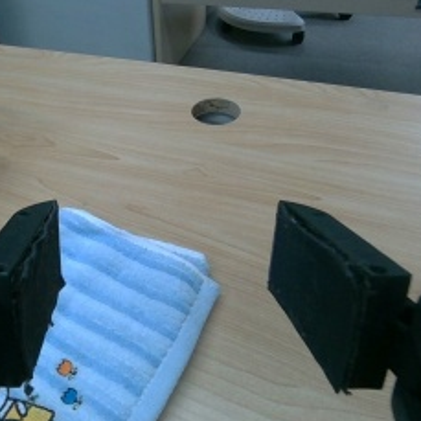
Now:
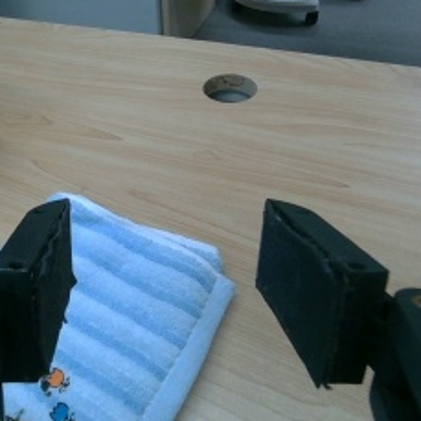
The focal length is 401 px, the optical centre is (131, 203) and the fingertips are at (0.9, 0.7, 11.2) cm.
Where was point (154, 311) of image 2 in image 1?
[149, 310]
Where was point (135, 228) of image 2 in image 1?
[131, 238]
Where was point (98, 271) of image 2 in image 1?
[100, 275]
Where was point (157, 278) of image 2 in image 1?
[151, 281]
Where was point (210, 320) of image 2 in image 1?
[198, 317]
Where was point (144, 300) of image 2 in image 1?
[140, 300]
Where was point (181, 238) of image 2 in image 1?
[172, 246]
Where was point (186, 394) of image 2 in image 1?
[177, 379]
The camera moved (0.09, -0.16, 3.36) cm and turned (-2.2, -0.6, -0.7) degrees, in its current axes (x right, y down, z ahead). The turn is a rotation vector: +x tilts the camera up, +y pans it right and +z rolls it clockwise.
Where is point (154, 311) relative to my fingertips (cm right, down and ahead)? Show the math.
Same point in image 1: (149, 310)
Lens distortion: small
Corrected for the turn = (149, 310) rotated by (2.2, 0.6, 0.7) degrees = (152, 294)
Disparity in y = 294 - 311 = -17 px
Pixels from centre = 294 - 203 = 91 px
Depth = (focal length * move down - pixels from centre * move ahead) / disparity = (401 * (-0.16) - 91 * 3.36) / (-17) = (-64.16 - 305.76) / (-17) = -369.92 / (-17) = 21.8 cm
Right of the camera = (x - centre x) * depth / focal length = (154 - 131) * 21.8 / 401 = 1.3 cm
Down from the camera = (y - centre y) * depth / focal length = (311 - 203) * 21.8 / 401 = 5.9 cm
From the fingertips = (right, down, depth) - fingertips = (1.3, 5.9, 21.8) - (0.9, 0.7, 11.2) = (0.4, 5.2, 10.6) cm
If I closed now, would that point be between the fingertips? no
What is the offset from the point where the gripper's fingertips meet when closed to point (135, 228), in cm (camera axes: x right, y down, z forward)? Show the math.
Same point in image 1: (131, 238)
Lens distortion: small
Corrected for the turn = (131, 238) rotated by (2.2, 0.6, 0.7) degrees = (135, 223)
Disparity in y = 223 - 228 = -5 px, too small to triangulate
Depth by eye ≈ 24.0 cm
Right of the camera = (x - centre x) * depth / focal length = (135 - 131) * 24.0 / 401 = 0.2 cm
Down from the camera = (y - centre y) * depth / focal length = (228 - 203) * 24.0 / 401 = 1.5 cm
From the fingertips = (right, down, depth) - fingertips = (0.2, 1.5, 24.0) - (0.9, 0.7, 11.2) = (-0.7, 0.8, 12.8) cm
If I closed now, would that point be between the fingertips? no
